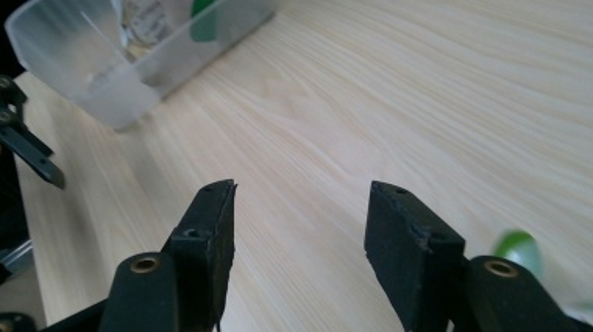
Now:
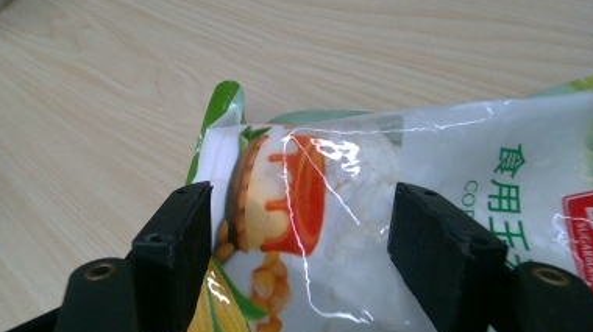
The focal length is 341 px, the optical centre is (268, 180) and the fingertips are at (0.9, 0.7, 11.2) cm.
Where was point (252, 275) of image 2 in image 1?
out of view
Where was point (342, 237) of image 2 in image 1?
out of view
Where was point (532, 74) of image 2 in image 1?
out of view
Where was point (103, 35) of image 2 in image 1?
[319, 105]
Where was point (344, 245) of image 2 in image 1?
out of view
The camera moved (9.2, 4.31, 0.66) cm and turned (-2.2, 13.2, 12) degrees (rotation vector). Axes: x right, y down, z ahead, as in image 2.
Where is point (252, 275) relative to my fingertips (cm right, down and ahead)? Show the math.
Match in image 1: out of view, so can't triangulate
Depth by eye ≈ 10.1 cm
Right of the camera = (x − centre x) × depth / focal length = (252 − 268) × 10.1 / 341 = -0.5 cm
Down from the camera = (y − centre y) × depth / focal length = (275 − 180) × 10.1 / 341 = 2.8 cm
From the fingertips = (right, down, depth) − fingertips = (-0.5, 2.8, 10.1) − (0.9, 0.7, 11.2) = (-1.4, 2.1, -1.1) cm
If I closed now, would that point be between the fingertips? maybe
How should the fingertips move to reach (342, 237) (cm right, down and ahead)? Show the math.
Match in image 1: out of view, so can't triangulate
Depth by eye ≈ 10.1 cm
Right of the camera = (x − centre x) × depth / focal length = (342 − 268) × 10.1 / 341 = 2.2 cm
Down from the camera = (y − centre y) × depth / focal length = (237 − 180) × 10.1 / 341 = 1.7 cm
From the fingertips = (right, down, depth) − fingertips = (2.2, 1.7, 10.1) − (0.9, 0.7, 11.2) = (1.3, 1.0, -1.1) cm
If I closed now, would that point be between the fingertips? yes
